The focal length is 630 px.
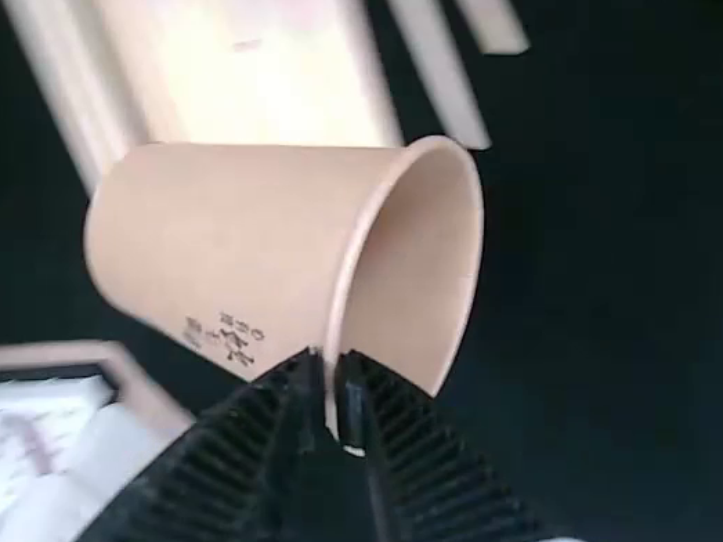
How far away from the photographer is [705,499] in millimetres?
281

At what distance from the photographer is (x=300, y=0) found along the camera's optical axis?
20.1 cm

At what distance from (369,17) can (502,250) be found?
0.10 metres

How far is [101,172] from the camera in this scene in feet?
0.70

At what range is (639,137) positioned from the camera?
8.87 inches

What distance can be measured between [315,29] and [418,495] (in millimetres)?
159

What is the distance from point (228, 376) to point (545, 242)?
13.2 cm

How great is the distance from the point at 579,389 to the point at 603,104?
0.11 m

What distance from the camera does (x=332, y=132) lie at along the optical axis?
21.6 cm

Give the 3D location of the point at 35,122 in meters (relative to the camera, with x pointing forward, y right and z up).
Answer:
(0.208, -0.107, 0.049)

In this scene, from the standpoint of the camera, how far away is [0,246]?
0.22 metres

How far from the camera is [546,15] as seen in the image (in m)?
0.21

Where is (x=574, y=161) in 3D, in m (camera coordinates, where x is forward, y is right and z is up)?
(0.227, 0.076, 0.039)

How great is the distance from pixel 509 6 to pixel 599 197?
7.5cm

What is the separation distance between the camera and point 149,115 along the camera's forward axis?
209 mm

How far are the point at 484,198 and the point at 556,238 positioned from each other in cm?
3.2

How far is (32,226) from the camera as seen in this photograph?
8.60 inches

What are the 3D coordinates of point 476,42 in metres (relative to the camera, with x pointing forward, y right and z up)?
(0.211, 0.038, 0.076)
